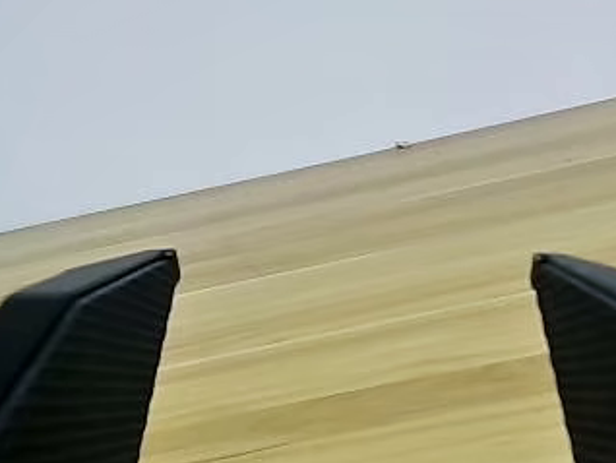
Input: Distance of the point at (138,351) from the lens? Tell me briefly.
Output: Maybe 8.8 cm.
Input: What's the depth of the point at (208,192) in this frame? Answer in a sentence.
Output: The depth is 77.4 cm.
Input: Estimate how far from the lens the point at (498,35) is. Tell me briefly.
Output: Estimated at 70.8 cm.
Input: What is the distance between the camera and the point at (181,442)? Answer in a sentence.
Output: It's 31.4 cm away.
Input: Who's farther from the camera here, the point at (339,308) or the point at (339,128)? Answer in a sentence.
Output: The more distant is the point at (339,128).
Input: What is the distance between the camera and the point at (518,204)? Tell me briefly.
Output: Maybe 50.9 cm.
